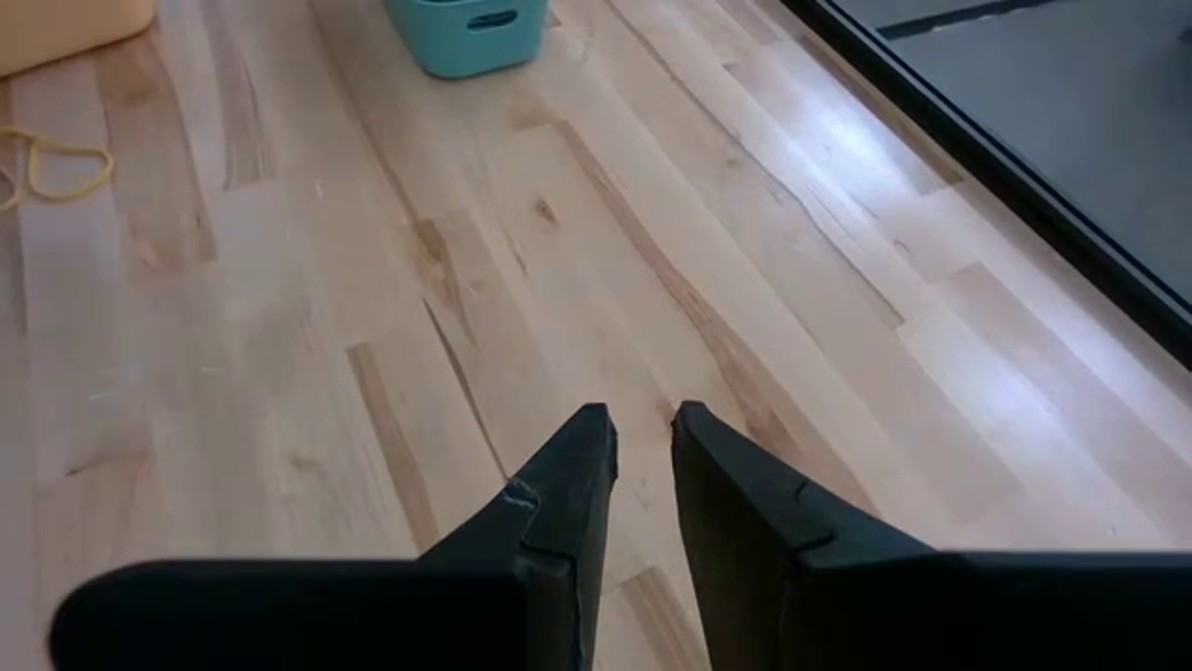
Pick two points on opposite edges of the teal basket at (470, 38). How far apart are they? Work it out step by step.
True size ~ 9.0 cm
Edge pixels: (403, 39), (541, 39)
Size in the image = 541 - 403 = 138 px
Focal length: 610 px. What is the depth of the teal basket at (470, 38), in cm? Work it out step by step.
Depth = focal length * true size / size in the image = 610 * 9.0 / 138 = 39.8 cm
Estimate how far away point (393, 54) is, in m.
0.417
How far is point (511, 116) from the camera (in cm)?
39.3
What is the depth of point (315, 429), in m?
0.273
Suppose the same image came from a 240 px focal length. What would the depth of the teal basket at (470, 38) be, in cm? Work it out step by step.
Depth = focal length * true size / size in the image = 240 * 9.0 / 138 = 15.7 cm
